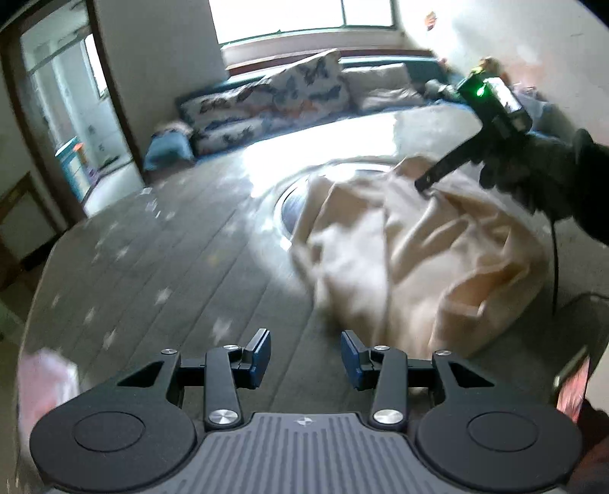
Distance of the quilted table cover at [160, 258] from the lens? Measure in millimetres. 361 millimetres or so.
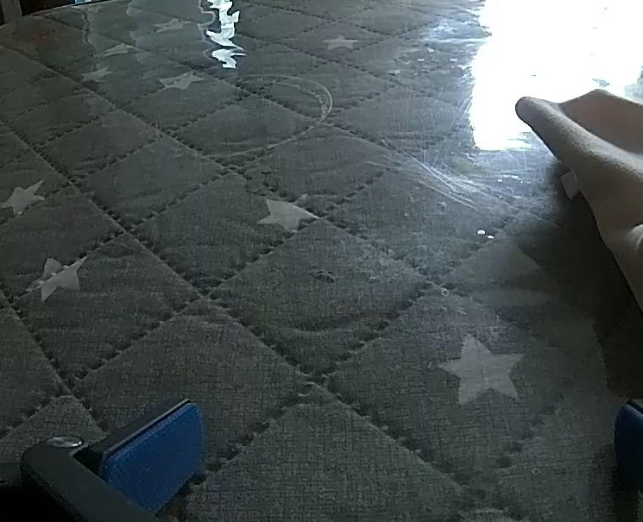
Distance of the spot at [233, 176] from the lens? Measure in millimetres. 270 millimetres or so.
